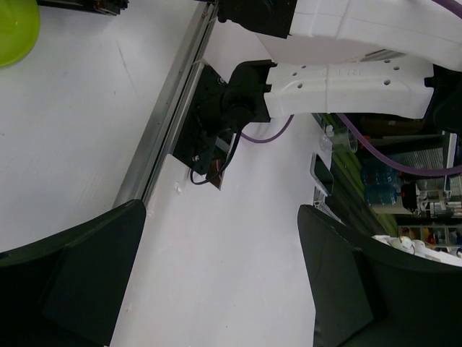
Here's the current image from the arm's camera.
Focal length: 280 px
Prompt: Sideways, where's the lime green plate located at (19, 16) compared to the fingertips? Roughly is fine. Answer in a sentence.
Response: The left-right offset of the lime green plate with respect to the end effector is 22 centimeters left.

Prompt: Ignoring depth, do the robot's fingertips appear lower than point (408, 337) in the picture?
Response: No.

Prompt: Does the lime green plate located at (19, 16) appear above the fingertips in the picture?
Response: Yes.

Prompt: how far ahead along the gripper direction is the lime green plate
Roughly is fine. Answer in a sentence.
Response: In the pointing direction, the distance still to close between the jaws and the lime green plate is 23 centimeters.

